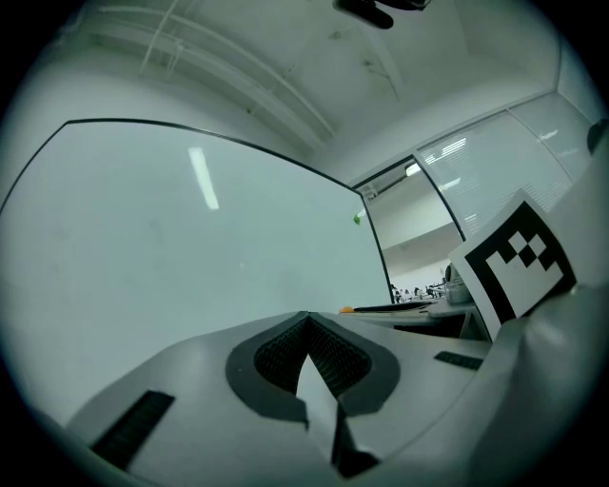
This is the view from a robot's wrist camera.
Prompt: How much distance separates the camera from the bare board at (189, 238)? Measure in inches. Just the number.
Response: 7.4

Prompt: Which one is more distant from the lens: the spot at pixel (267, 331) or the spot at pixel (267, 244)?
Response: spot at pixel (267, 244)

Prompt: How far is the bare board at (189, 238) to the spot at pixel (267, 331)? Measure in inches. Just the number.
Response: 8.1

